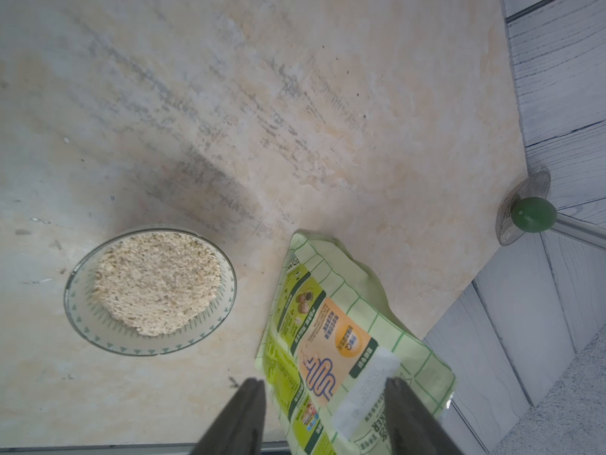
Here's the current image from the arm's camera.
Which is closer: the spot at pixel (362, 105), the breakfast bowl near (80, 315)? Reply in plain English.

The breakfast bowl near (80, 315) is the nearer one.

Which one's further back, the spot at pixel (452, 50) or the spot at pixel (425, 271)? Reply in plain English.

Probably the spot at pixel (425, 271).

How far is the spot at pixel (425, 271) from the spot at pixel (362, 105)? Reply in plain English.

They're about 32.8 centimetres apart.

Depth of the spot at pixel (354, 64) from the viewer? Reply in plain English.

Maybe 26.2 centimetres.

